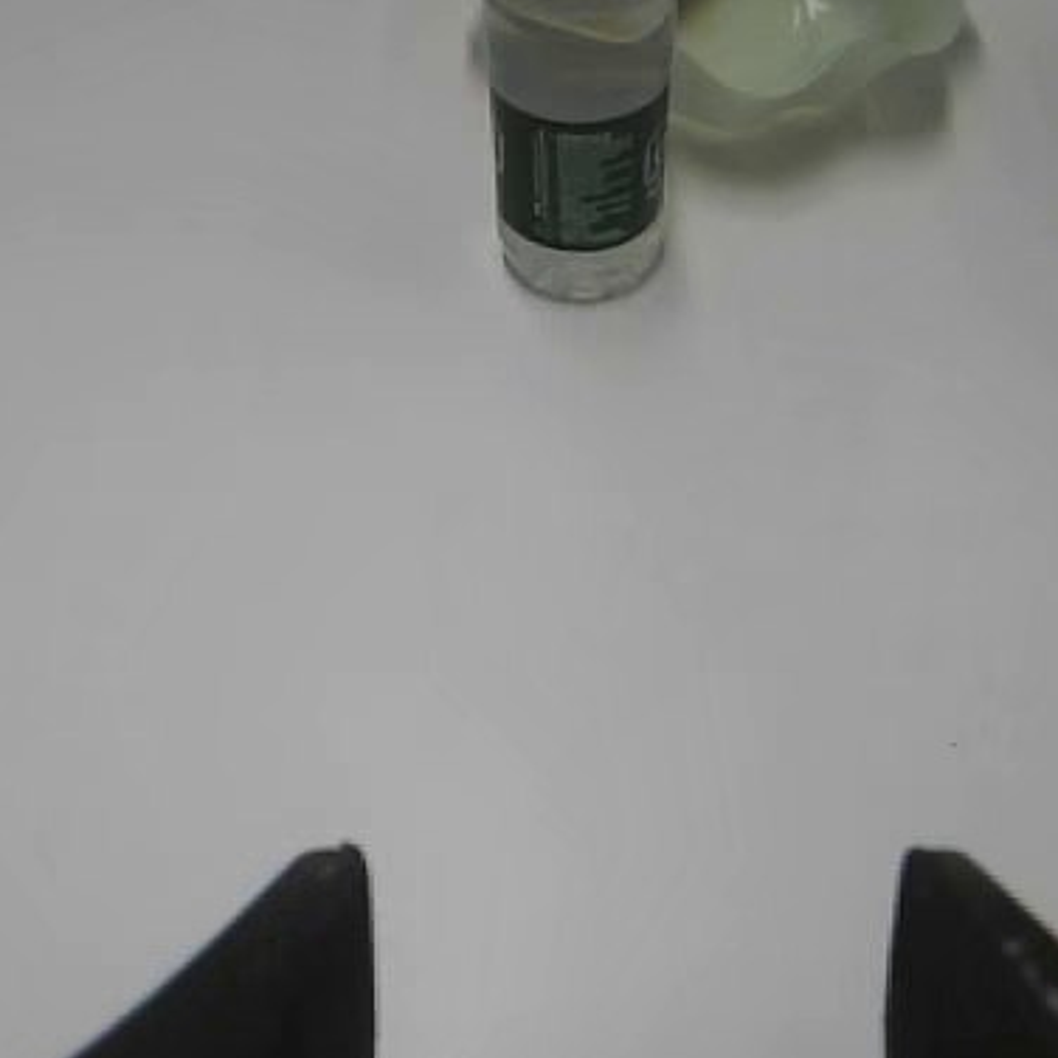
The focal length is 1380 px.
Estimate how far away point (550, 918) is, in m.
0.357
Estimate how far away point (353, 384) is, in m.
0.466
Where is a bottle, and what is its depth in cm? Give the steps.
Position in the image: (575, 21)
Edge pixels: (493, 126), (665, 126)
Size in pixels = 665 - 493 = 172 px
Actual size ≈ 5.5 cm
Depth = focal length × actual size / size in pixels = 1380 × 5.5 / 172 = 44.1 cm
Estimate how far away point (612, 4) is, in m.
0.410
